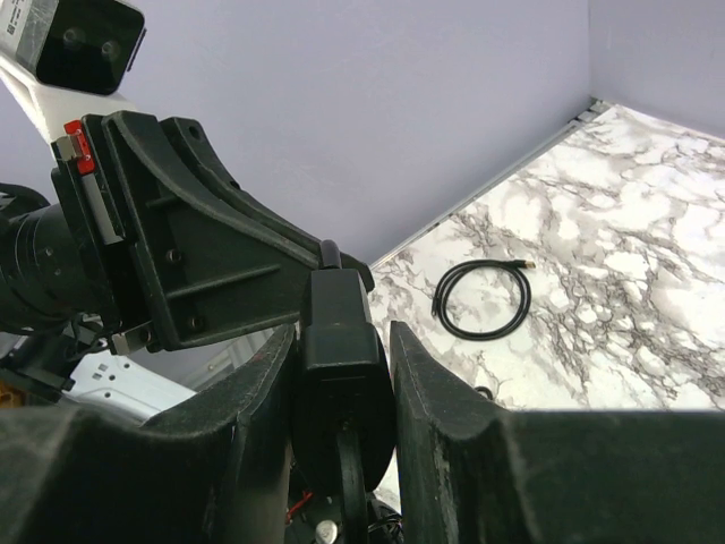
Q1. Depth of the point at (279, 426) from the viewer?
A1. Around 10.8 cm.

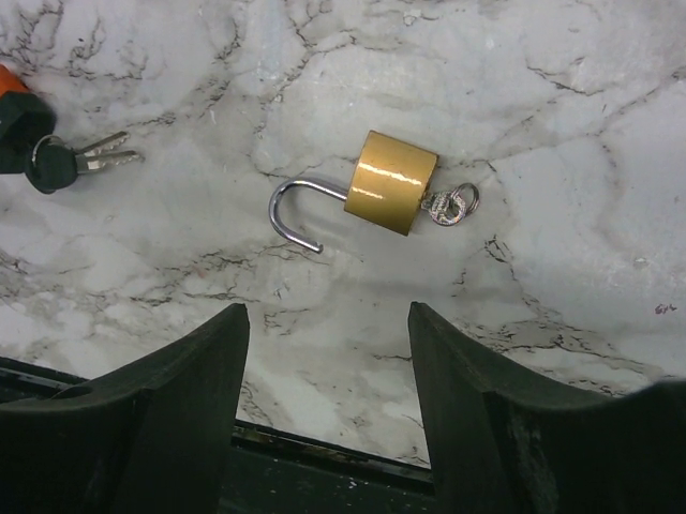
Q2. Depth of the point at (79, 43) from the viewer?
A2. Around 21.6 cm.

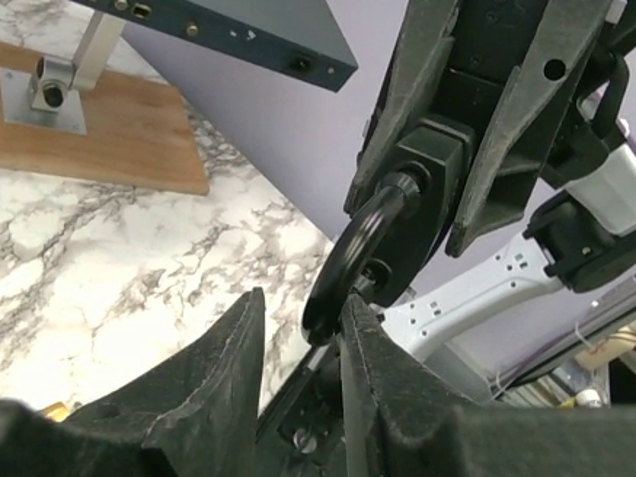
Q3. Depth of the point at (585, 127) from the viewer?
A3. Around 32.5 cm.

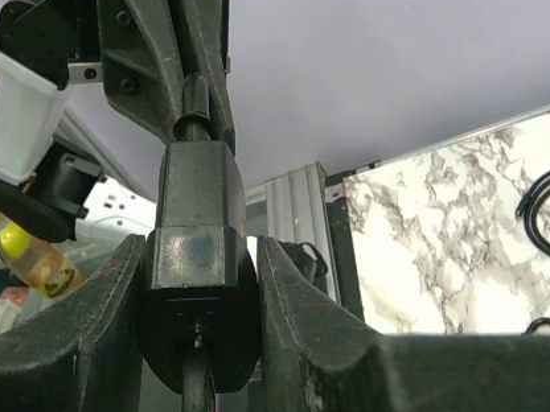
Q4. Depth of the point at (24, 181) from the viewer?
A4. Around 49.7 cm.

